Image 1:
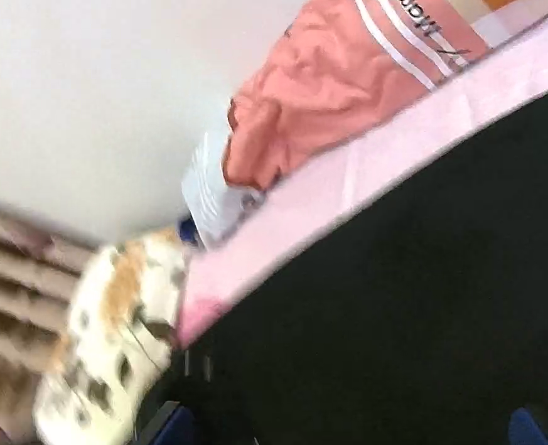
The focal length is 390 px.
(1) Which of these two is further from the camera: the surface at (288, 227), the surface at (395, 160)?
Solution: surface at (288, 227)
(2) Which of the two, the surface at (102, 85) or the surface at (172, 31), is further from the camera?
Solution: surface at (102, 85)
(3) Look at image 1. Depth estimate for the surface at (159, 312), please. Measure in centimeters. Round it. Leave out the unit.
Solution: 64
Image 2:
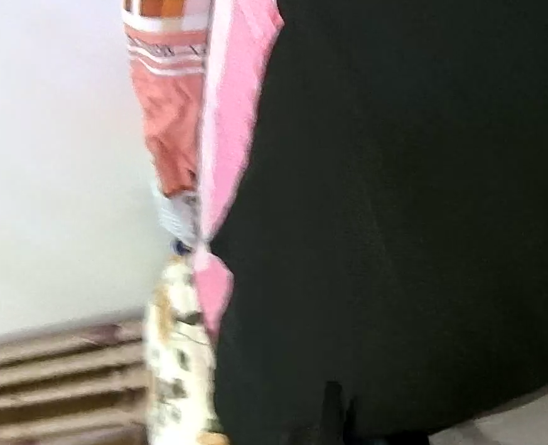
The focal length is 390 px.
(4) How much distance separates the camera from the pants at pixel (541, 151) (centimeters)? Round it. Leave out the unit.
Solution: 6
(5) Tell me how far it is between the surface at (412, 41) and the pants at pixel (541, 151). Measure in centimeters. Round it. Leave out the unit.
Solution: 5
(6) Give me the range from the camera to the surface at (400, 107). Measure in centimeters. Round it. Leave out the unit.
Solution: 10
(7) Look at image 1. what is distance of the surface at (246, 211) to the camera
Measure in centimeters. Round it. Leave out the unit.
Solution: 60
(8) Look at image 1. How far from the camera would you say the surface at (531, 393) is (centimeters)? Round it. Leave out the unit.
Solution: 14
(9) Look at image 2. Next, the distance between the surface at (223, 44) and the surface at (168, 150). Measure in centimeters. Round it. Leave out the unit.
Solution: 34
